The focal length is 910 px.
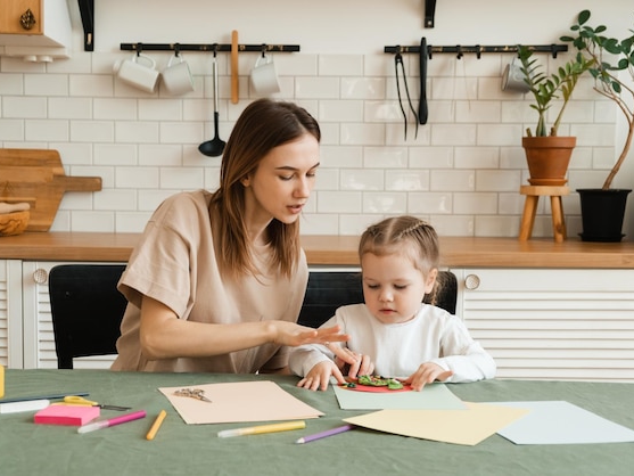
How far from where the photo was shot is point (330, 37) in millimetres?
3837

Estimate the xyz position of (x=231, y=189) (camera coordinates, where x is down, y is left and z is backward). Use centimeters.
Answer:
(-11, 20, -217)

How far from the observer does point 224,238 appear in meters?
2.14

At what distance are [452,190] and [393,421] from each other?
2.49 metres

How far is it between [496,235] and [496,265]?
717 millimetres

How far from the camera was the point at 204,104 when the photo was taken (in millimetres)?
3831

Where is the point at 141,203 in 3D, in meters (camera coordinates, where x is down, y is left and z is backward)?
(-0.15, 0.74, -3.84)

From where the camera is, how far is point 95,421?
4.83 feet

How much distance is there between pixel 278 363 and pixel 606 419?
0.96 meters

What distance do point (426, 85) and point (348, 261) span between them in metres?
1.03

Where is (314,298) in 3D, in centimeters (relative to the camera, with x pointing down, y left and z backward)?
(16, 1, -235)

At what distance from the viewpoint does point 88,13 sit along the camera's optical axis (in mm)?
3724

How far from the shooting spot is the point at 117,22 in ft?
12.5

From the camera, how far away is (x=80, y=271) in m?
2.27

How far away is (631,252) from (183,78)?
1.85 metres

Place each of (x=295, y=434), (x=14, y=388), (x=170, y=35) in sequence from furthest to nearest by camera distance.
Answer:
1. (x=170, y=35)
2. (x=14, y=388)
3. (x=295, y=434)

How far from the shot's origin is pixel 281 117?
82.2 inches

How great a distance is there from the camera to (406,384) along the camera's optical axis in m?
1.80

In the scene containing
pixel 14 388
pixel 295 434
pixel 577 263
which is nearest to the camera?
pixel 295 434

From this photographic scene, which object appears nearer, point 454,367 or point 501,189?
point 454,367

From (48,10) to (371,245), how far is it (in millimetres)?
2012

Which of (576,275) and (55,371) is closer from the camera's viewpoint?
(55,371)
